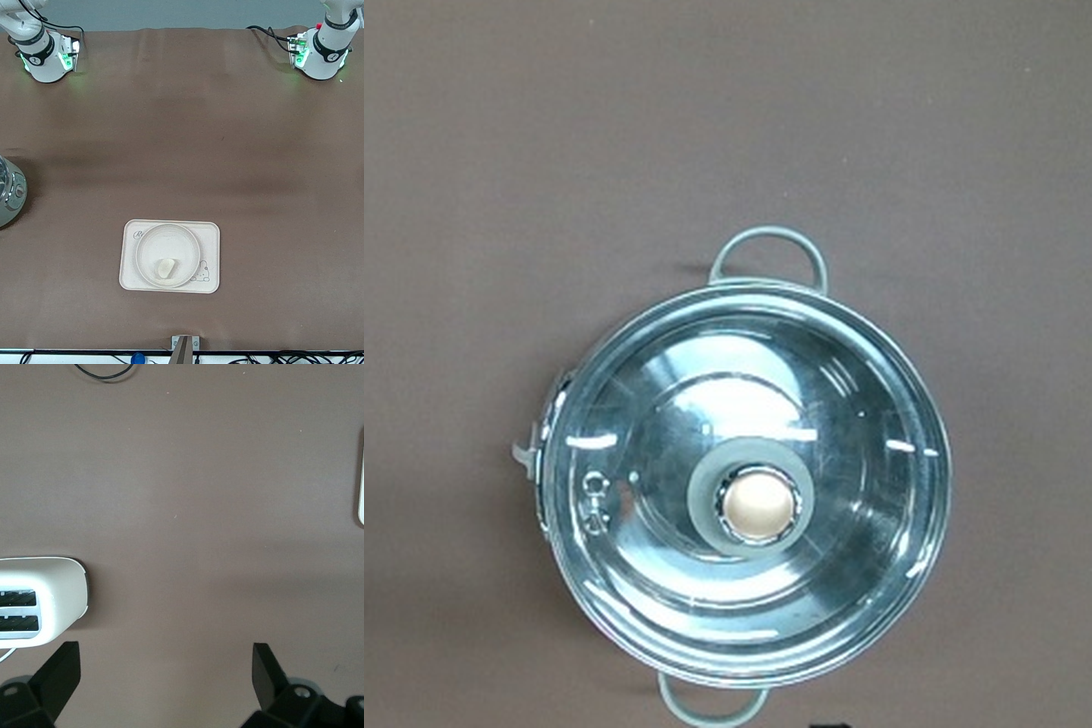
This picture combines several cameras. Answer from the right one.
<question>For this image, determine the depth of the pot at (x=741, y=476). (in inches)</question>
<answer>17.6 in.</answer>
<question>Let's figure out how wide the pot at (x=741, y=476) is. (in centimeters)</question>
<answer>24.3 cm.</answer>
